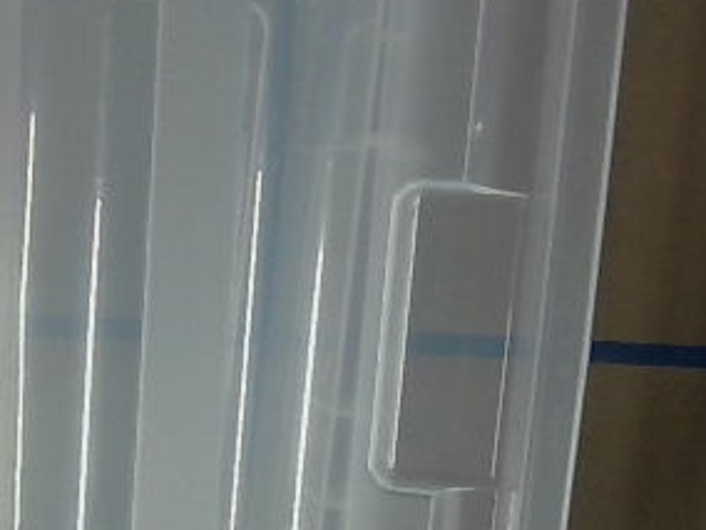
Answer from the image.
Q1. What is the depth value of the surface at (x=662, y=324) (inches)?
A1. 20.5 inches

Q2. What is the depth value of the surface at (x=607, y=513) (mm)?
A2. 521 millimetres

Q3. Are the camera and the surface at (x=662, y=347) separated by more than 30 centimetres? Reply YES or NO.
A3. YES

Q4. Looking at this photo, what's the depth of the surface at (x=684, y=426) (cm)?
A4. 52.3 centimetres

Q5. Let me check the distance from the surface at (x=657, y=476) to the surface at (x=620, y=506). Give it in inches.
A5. 0.8 inches

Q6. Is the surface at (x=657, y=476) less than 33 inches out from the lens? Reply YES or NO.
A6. YES

